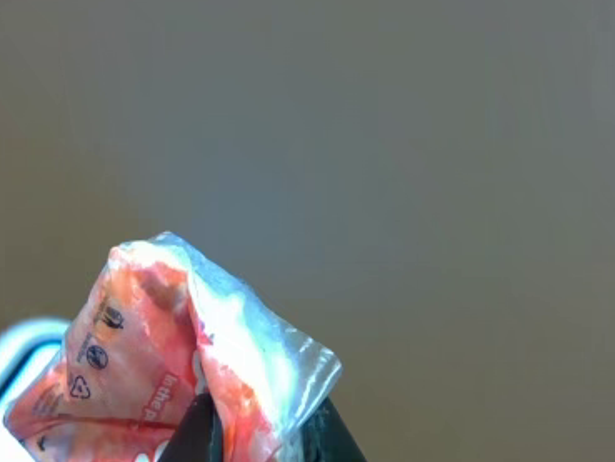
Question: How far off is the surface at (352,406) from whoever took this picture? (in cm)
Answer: It's about 28.4 centimetres away.

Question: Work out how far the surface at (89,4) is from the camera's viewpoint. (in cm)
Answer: 22.2 centimetres, roughly.

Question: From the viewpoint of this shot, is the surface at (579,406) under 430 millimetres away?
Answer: Yes

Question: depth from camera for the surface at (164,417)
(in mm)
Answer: Close to 102 millimetres.

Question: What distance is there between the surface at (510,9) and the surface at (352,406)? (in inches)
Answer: roughly 7.9 inches

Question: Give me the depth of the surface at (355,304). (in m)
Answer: Roughly 0.267 metres from the viewpoint.

